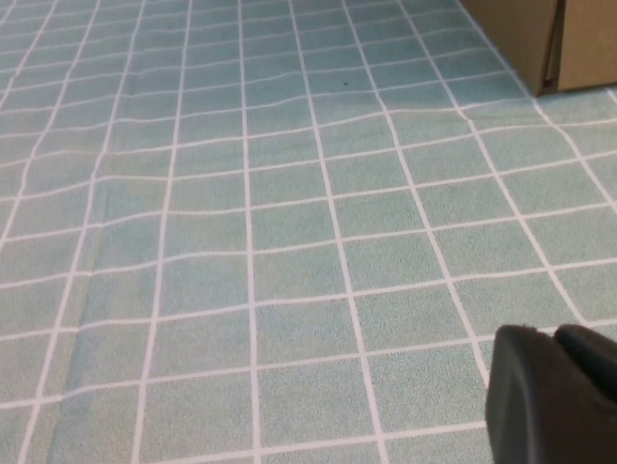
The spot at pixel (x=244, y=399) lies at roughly 26.8 cm from the camera.
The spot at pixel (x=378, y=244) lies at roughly 33.1 cm from the camera.
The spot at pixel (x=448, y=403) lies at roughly 25.8 cm from the camera.
